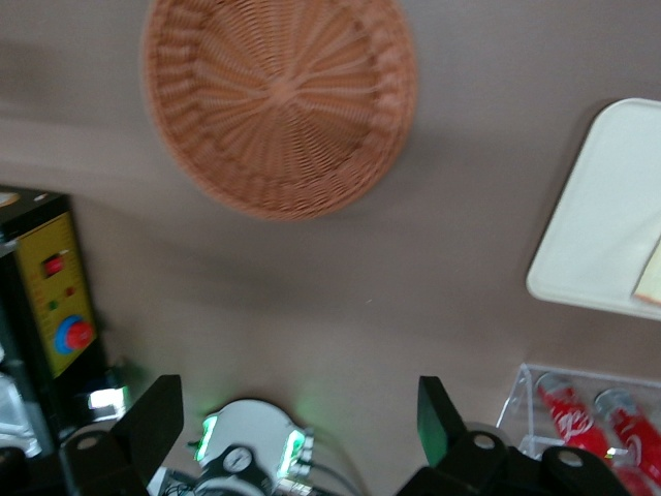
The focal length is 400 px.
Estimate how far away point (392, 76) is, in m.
0.424
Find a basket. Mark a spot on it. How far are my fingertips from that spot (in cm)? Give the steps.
Where the fingertips would meet: pixel (303, 381), depth ≈ 16.3 cm
Basket: pixel (280, 93), depth ≈ 46.8 cm
Ahead = object depth - fingertip depth = 46.8 - 16.3 = 30.5 cm
Right of the fingertips ≈ -5.0 cm
Down from the fingertips ≈ -24.0 cm
Total distance = √(ahead² + right² + down²) = √(30.5² + (-5.0)² + (-24.0)²) = 39.1 cm
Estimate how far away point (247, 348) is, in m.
0.671
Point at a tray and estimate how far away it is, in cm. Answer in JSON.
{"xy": [609, 207], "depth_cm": 49.3}
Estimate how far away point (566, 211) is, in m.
0.501
